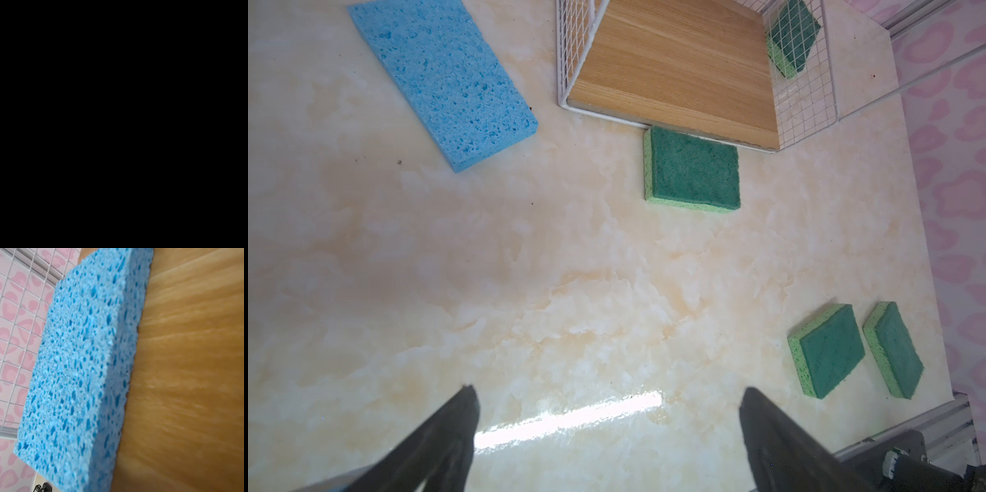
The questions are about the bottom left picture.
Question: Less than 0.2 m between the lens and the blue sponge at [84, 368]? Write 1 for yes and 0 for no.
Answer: 1

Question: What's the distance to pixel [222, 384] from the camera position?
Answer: 0.069 m

